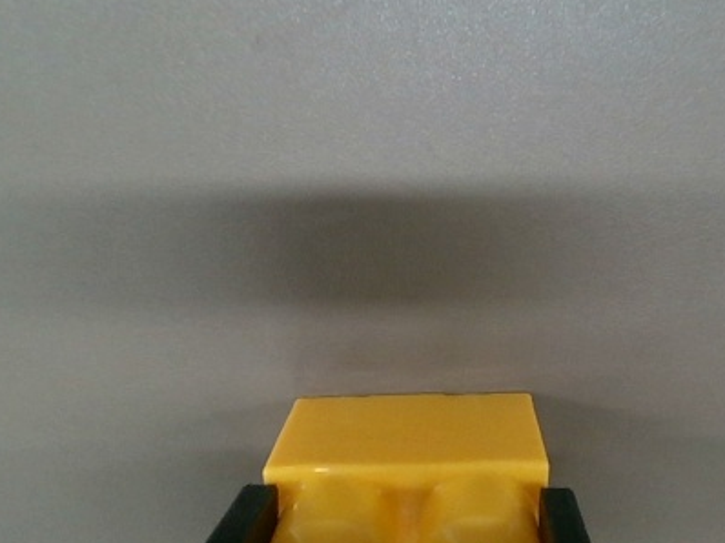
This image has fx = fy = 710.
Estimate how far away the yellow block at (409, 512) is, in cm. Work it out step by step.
True size ≈ 5.3 cm
Endpoints: (281, 512), (536, 512)
Apparent size = 536 − 281 = 255 px
Distance = focal length × true size / apparent size = 710 × 5.3 / 255 = 14.8 cm
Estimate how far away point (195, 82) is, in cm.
16.5
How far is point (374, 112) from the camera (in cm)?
16.7
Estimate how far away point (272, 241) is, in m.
0.174
